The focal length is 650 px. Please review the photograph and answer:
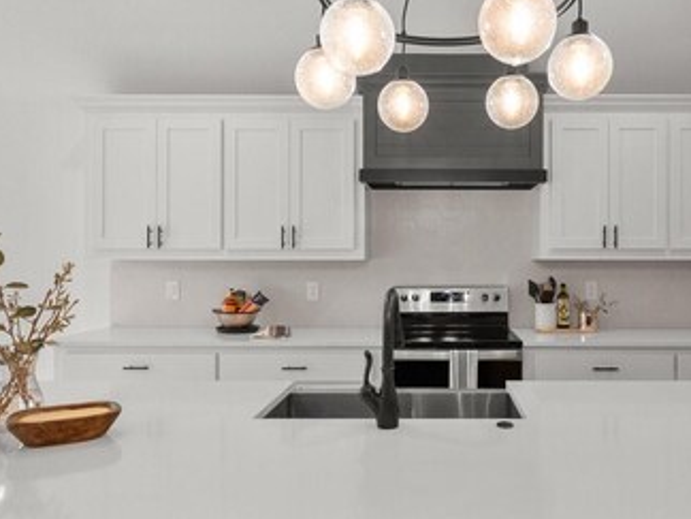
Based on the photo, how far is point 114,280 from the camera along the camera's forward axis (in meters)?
4.08

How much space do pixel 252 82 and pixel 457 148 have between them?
1.32 m

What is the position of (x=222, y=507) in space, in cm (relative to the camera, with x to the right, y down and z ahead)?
(-21, 44, 117)

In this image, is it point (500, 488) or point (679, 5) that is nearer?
point (500, 488)

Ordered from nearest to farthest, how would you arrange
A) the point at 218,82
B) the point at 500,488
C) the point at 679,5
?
the point at 500,488
the point at 679,5
the point at 218,82

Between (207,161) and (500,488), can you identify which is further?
(207,161)

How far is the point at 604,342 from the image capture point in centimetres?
326

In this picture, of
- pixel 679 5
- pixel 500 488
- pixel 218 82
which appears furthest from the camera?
pixel 218 82

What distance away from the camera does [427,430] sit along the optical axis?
164 cm

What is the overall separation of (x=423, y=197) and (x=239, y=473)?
2.80 meters

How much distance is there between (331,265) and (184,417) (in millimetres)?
2205

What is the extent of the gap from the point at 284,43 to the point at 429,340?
1839 mm

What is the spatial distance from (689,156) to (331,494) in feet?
10.3

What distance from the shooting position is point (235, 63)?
150 inches

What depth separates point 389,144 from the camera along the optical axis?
3464 millimetres

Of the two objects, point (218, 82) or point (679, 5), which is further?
point (218, 82)

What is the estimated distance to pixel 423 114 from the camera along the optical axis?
6.26 feet

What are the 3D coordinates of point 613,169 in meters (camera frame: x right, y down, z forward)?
(1.50, -0.50, 3.52)

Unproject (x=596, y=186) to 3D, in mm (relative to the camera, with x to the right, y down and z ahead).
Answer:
(1413, -407, 3536)

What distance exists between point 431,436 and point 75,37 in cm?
322

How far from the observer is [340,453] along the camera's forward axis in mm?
1469

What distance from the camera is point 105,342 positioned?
11.3 ft

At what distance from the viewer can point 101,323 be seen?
162 inches
